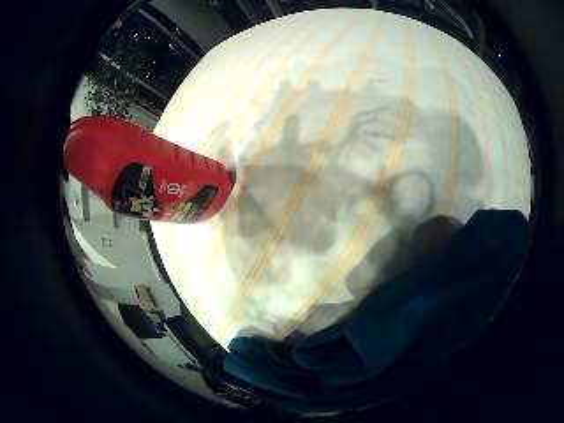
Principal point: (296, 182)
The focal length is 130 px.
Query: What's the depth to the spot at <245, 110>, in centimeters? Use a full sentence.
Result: The camera sees the spot at <245, 110> at a depth of 18.0 centimeters.
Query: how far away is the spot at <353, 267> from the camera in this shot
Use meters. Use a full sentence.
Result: Relative to the camera, the spot at <353, 267> sits at a depth of 0.090 meters.
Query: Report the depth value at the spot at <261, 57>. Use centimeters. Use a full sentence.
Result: The spot at <261, 57> appears at a camera distance of 22.8 centimeters.
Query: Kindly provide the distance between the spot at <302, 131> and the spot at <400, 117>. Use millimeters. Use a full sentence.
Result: The distance from the spot at <302, 131> to the spot at <400, 117> is 105 millimeters.
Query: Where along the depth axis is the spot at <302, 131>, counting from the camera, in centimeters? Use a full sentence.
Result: The spot at <302, 131> is at a depth of 13.7 centimeters.
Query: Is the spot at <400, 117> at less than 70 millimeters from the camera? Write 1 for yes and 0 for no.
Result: 0
